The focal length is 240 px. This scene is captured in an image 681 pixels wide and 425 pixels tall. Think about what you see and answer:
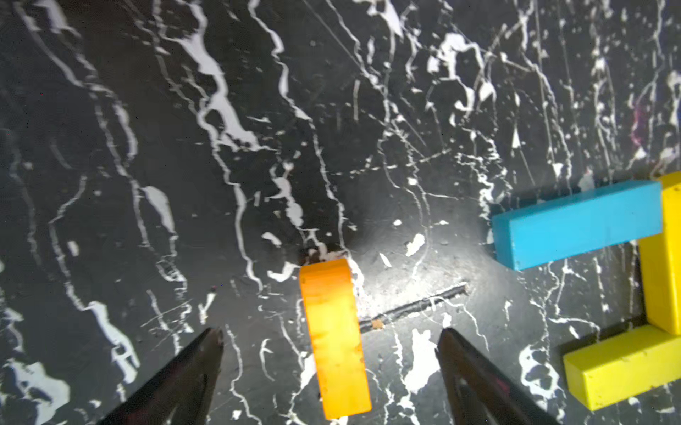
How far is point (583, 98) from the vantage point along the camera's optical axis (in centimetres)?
13.8

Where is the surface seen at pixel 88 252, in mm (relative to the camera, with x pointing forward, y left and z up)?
(133, 136, -24)

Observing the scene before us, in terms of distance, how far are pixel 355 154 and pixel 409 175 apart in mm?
34

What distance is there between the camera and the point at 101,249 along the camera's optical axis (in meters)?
0.13

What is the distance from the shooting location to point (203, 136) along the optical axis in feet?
0.42

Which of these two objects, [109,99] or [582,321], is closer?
[109,99]

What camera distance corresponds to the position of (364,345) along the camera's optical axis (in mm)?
151

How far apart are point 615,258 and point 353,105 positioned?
19.1 cm

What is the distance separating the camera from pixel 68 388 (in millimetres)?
142

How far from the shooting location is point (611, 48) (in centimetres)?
13.5

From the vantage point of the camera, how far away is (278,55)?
0.410 feet

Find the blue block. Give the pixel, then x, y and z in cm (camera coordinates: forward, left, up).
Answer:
(576,225), at (13.2, -13.6, -0.9)

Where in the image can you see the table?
(147, 147)

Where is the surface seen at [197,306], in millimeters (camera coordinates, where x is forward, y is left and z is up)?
(140, 80, -54)

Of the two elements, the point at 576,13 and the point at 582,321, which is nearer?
the point at 576,13

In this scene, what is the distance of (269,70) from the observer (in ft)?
0.41

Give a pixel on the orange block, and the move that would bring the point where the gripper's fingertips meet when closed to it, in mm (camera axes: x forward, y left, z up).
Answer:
(334, 339), offset (36, 0, -18)

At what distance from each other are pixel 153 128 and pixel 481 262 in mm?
201

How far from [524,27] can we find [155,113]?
204 mm
